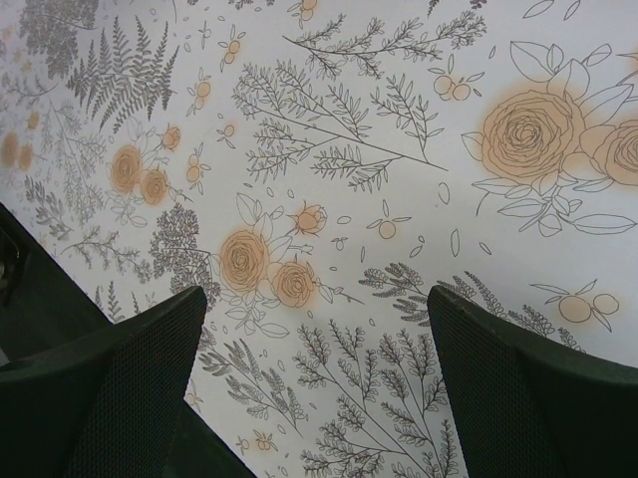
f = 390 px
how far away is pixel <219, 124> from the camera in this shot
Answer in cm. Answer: 26.8 cm
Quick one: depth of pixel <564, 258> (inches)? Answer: 6.4 in
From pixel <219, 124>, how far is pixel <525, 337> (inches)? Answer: 9.2 in
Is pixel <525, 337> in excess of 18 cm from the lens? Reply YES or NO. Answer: NO
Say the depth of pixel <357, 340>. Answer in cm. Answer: 20.8 cm
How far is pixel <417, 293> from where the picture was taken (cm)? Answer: 19.3 cm
